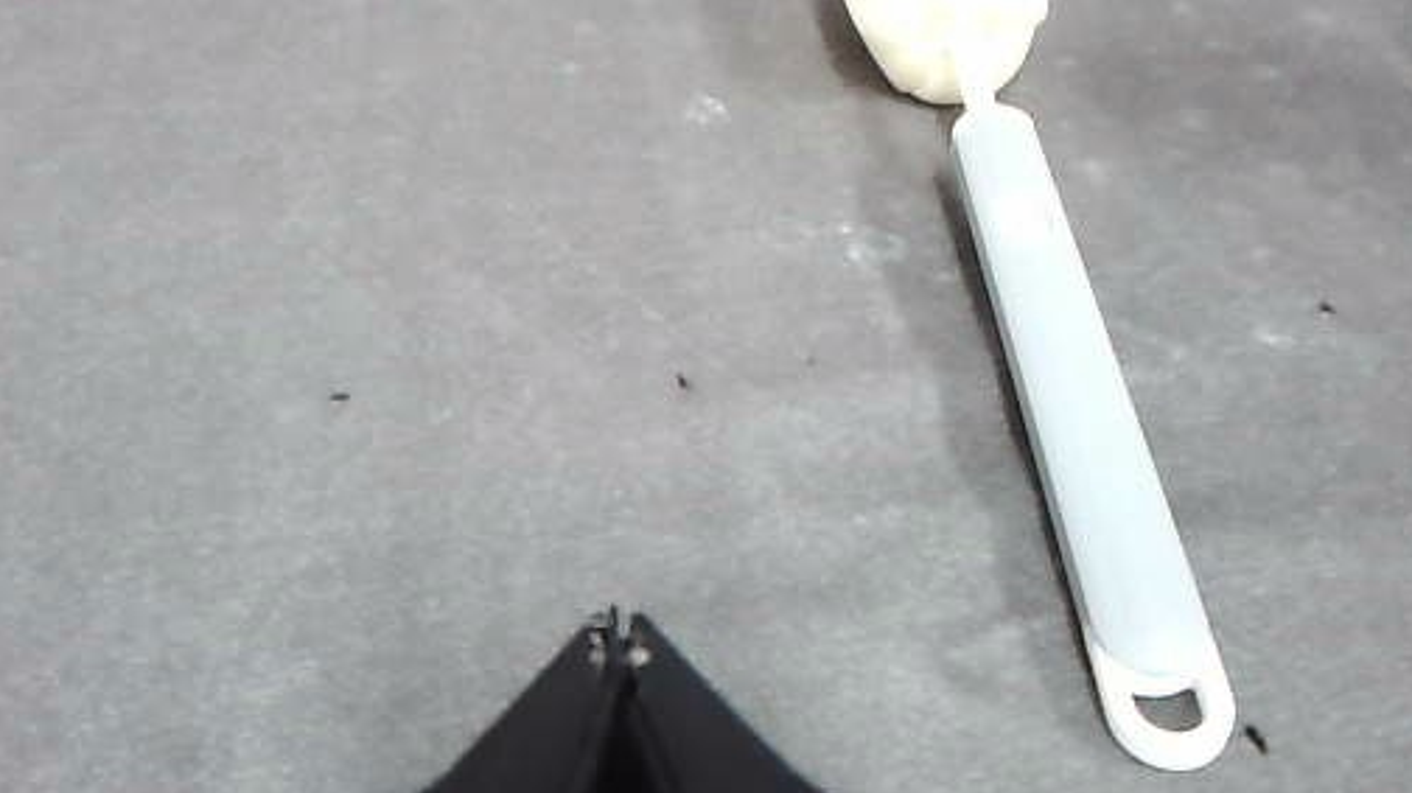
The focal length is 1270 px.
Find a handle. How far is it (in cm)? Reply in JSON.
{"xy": [1147, 637], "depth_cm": 21.1}
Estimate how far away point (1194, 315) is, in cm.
28.7
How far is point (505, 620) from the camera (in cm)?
22.7
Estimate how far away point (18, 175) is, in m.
0.33
